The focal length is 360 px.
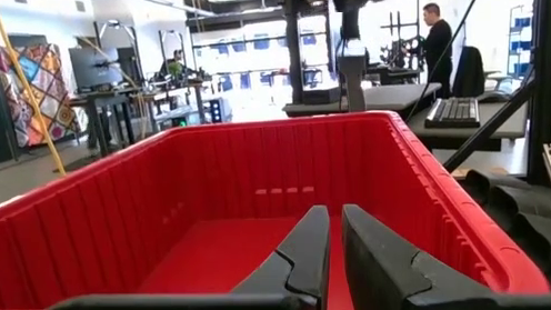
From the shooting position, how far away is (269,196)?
71.1cm

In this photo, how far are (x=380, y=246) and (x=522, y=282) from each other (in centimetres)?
14.1

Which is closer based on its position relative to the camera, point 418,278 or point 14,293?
point 418,278

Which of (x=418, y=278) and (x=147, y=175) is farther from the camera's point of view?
(x=147, y=175)

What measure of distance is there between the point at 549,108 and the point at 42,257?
2.835 ft

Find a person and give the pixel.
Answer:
(437, 32)

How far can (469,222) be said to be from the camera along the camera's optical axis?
0.23 metres

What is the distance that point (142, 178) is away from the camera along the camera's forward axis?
1.882ft

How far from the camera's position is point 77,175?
448mm

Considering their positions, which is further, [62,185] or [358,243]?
[62,185]

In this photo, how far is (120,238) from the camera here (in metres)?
0.51

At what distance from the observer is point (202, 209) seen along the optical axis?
730 millimetres

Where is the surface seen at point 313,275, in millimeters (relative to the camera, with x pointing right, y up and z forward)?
(7, -22, 65)

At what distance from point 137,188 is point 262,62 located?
219.80 inches

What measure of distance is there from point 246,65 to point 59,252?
5.78m

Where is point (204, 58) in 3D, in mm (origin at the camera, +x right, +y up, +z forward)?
(-1155, 1598, 6021)

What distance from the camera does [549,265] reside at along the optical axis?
0.41 m

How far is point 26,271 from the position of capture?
37.0 cm
